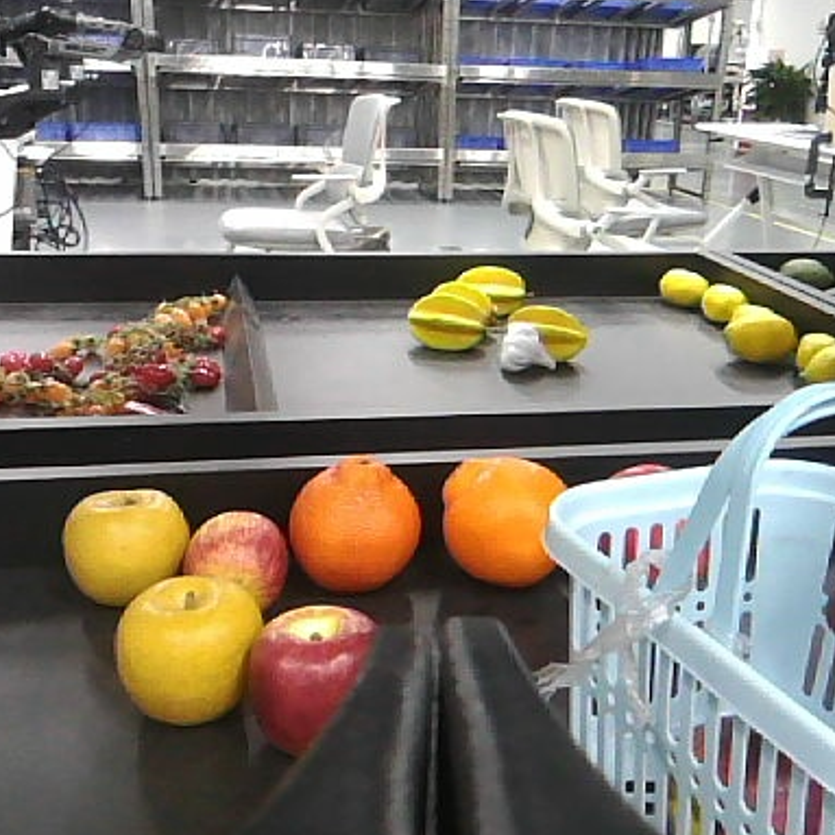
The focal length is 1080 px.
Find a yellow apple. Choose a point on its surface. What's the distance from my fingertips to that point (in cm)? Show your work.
Where the fingertips would meet: pixel (443, 694), depth ≈ 12.0 cm
Yellow apple: pixel (125, 537), depth ≈ 71.0 cm
Forward = object depth - fingertip depth = 71.0 - 12.0 = 59.0 cm
Right of the fingertips ≈ -20.7 cm
Down from the fingertips ≈ 4.4 cm
Distance = √(forward² + right² + down²) = √(59.0² + (-20.7)² + 4.4²) = 62.7 cm
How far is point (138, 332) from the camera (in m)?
1.277
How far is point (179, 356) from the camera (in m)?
1.221
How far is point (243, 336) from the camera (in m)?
1.250
